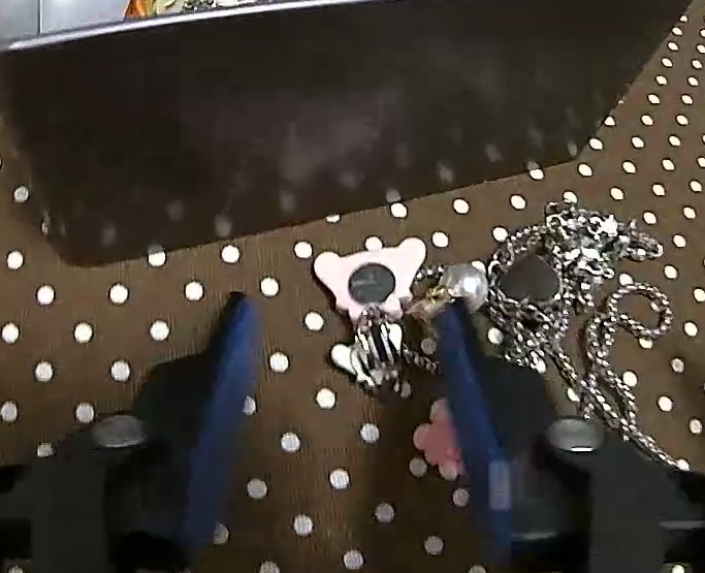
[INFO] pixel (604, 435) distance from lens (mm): 79
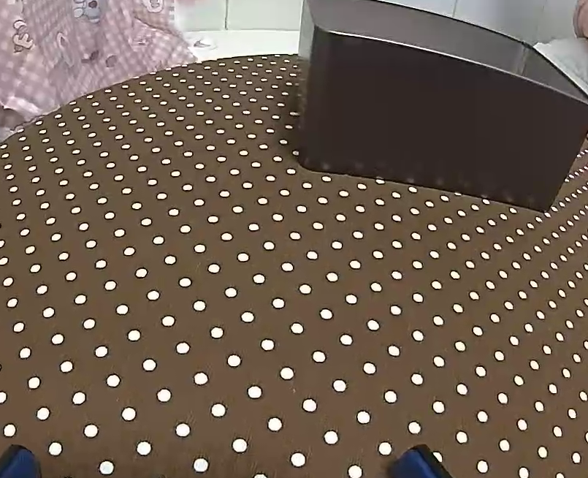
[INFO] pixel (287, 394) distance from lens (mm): 124
